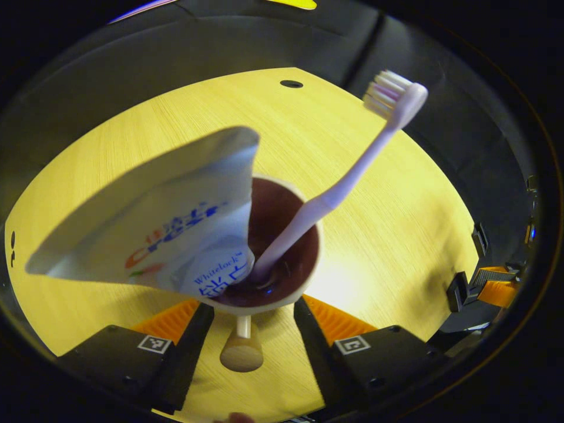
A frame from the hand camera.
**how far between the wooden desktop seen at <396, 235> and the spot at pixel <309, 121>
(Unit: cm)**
~25.7 centimetres.

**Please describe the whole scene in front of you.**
Your gripper's black and orange fingers are on either side of a cup with a dark reddish interior, which holds a tube of toothpaste and a pale purple toothbrush. Below is a light yellow wood tabletop with dark surroundings beyond it. Another black and orange gripper-like device is visible at the right edge.

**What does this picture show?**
A cup holding a lavender toothbrush and a tube of Crest toothpaste is between your gripper's fingers, above a light wooden table.

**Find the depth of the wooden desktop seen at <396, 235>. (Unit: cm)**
~23.9 centimetres.

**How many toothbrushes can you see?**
Just one

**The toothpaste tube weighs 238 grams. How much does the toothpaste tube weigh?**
The toothpaste tube weighs 238 grams.

